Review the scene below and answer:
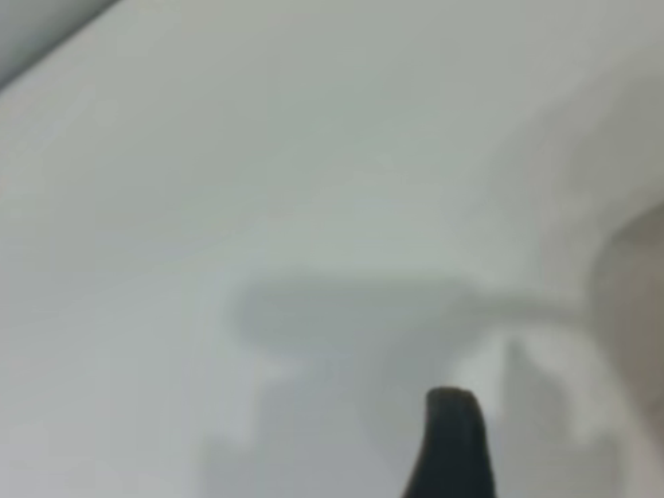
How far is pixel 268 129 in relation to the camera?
36.0 centimetres

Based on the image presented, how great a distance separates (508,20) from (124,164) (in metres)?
0.178

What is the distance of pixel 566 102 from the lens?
1.149 ft

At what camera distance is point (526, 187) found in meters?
0.345

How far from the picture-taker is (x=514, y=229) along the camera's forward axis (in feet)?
1.125

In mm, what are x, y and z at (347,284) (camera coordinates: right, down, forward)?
(6, 15, 345)

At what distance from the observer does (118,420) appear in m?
0.345

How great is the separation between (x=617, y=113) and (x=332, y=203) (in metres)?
0.127

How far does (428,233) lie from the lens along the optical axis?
346 mm

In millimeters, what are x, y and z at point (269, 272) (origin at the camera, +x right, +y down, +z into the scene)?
(-26, 10, 349)

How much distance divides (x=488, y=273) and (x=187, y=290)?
0.127 meters

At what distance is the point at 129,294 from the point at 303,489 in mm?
109

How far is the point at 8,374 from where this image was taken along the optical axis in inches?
13.89

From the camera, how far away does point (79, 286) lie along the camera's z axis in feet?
1.168

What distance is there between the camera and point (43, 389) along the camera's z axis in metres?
0.350

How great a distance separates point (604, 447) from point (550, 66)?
161 millimetres

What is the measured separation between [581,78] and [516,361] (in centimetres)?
12.4

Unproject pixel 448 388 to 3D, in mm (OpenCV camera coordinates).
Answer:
(48, 57, 335)
